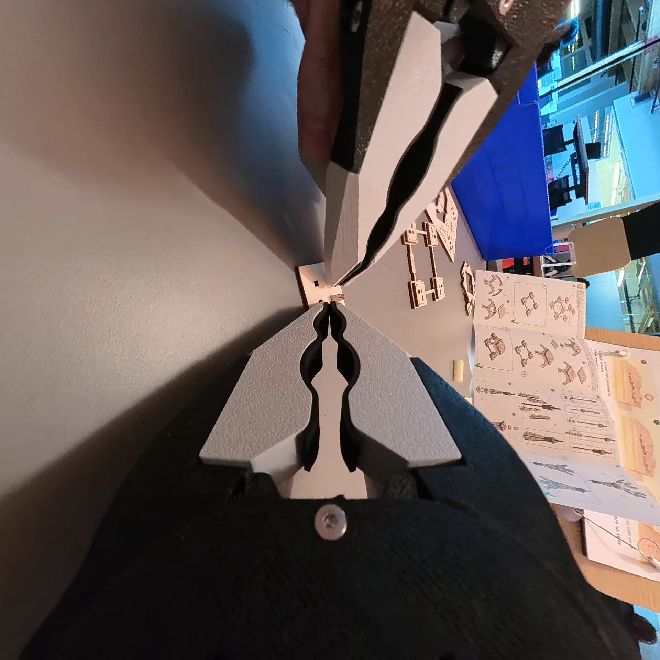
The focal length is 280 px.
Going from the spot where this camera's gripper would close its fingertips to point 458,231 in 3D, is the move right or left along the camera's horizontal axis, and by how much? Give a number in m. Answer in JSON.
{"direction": "right", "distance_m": 0.187}

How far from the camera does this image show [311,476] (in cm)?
14.3

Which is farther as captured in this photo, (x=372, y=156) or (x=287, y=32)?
(x=287, y=32)

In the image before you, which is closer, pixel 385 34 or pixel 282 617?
pixel 282 617

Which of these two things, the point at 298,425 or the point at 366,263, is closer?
the point at 298,425

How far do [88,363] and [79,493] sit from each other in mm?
35

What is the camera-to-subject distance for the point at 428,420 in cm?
7.3

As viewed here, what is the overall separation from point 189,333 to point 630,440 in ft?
1.739

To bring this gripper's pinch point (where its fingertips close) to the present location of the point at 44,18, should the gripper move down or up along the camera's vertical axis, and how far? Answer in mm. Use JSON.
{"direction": "up", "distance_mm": 72}

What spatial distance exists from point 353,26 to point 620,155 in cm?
736.3

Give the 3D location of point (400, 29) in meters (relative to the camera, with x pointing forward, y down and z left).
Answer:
(0.074, -0.081, -0.019)

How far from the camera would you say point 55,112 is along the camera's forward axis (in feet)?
0.255

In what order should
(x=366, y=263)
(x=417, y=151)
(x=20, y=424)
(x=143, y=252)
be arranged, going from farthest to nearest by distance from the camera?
(x=366, y=263), (x=417, y=151), (x=143, y=252), (x=20, y=424)

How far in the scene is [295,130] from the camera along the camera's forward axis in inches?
5.98

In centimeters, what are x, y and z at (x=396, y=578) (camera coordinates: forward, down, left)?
(4.3, 3.9, -1.0)

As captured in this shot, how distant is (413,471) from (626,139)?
761.3cm

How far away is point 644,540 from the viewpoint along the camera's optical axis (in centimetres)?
31.3

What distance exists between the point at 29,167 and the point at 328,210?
9.2 cm

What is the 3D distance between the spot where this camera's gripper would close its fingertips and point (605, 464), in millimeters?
415

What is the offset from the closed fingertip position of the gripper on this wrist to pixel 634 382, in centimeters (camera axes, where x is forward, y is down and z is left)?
(23.6, 8.8, -42.7)

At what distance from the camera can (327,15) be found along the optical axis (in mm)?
85

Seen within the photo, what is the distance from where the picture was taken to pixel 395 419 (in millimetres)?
73

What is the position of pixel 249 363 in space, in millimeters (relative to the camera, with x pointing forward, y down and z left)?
(92, 11, 27)

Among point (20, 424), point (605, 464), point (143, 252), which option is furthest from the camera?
point (605, 464)

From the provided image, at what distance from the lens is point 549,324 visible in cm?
41.9

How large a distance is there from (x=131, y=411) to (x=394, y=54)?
0.428ft

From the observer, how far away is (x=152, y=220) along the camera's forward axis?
0.094 meters
